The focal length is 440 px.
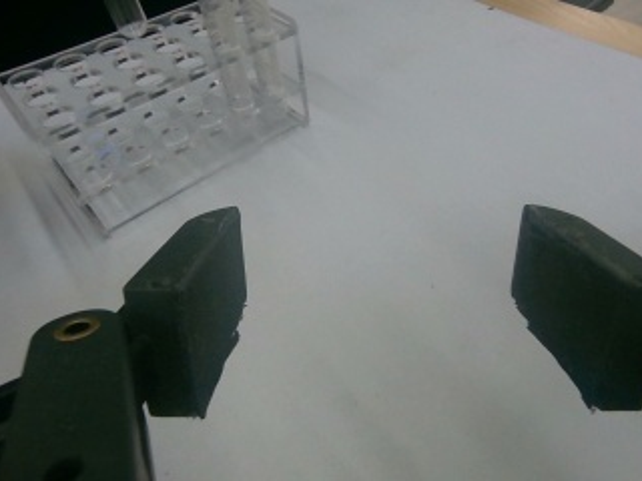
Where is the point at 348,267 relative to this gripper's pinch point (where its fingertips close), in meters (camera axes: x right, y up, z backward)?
(-0.001, -0.008, -0.118)

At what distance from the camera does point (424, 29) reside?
0.388m

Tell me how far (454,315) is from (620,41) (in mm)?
359

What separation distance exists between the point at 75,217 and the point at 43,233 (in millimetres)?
19

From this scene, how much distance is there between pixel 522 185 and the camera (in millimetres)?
255

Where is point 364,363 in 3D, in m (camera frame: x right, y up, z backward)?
(0.020, -0.055, -0.195)

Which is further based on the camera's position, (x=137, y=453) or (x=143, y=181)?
(x=143, y=181)

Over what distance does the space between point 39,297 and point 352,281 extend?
0.163 m

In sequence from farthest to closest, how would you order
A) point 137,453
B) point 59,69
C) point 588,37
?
point 588,37 > point 59,69 > point 137,453

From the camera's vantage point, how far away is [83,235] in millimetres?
261

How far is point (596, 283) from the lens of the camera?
7.2cm

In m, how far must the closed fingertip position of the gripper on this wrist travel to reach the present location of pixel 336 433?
0.099

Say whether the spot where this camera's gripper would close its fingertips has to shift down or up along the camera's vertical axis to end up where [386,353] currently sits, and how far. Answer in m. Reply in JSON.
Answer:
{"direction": "down", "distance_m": 0.045}

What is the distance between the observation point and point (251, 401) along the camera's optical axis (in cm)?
19.0

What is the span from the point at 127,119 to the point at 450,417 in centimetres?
21.3

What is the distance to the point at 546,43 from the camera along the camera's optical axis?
35.7 centimetres

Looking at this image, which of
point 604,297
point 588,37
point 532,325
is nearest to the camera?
point 604,297

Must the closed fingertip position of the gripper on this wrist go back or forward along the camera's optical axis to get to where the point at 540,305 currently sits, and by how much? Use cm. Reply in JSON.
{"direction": "back", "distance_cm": 2.3}

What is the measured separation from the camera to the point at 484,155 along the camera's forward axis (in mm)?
275

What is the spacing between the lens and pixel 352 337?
205mm

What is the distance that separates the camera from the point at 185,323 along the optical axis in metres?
0.073

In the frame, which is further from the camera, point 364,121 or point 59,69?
point 364,121

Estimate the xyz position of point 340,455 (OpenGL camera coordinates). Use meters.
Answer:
(0.008, -0.086, -0.172)

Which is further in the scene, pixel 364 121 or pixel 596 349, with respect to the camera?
pixel 364 121

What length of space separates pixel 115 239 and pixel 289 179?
0.351ft

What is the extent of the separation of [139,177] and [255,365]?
0.429 feet

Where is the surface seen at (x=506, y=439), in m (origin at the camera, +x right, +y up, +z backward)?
(0.074, -0.080, -0.169)
